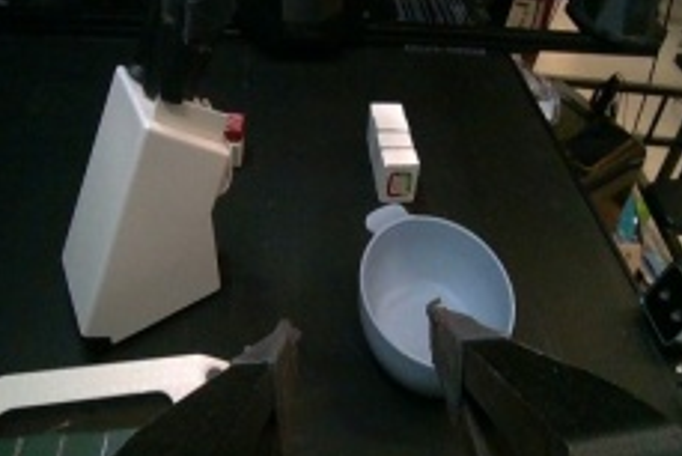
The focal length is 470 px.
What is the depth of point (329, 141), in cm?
53.3
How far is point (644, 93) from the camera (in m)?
1.311
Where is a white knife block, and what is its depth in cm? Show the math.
Location: (141, 248)
Edge pixels: (81, 196), (214, 232)
Size in the image = sqrt((214 - 81)^2 + (232 - 196)^2) = 138 px
True size ≈ 10.2 cm
Depth = focal length * true size / size in the image = 470 * 10.2 / 138 = 34.7 cm
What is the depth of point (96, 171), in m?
0.344
